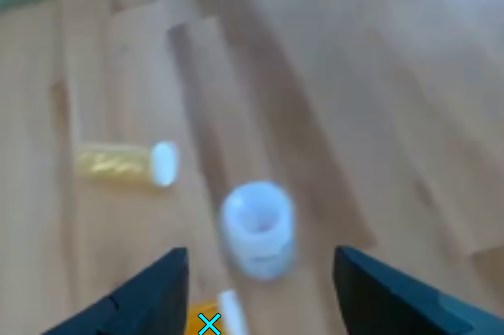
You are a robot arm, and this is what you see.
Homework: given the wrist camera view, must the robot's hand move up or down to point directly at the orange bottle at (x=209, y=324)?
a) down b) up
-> a
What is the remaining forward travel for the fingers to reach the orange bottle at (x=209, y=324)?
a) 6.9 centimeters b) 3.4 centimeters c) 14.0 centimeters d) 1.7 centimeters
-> a
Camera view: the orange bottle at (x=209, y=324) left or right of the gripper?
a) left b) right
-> a
